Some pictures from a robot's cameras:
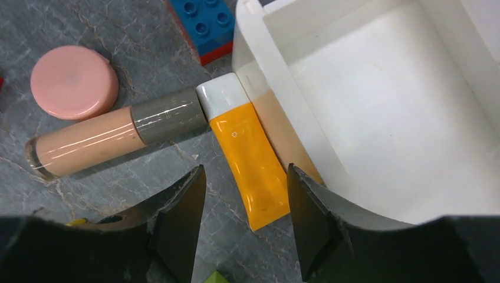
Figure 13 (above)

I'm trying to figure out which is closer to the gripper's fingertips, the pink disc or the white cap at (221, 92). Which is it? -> The white cap
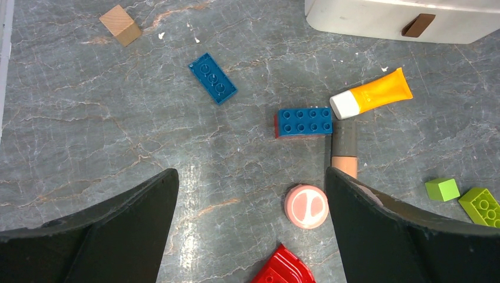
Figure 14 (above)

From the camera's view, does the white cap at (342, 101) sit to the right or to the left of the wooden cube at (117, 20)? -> Right
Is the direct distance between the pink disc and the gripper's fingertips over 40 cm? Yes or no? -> No
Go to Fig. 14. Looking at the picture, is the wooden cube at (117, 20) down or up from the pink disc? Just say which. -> Up
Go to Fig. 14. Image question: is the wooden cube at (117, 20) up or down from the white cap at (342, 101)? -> Up
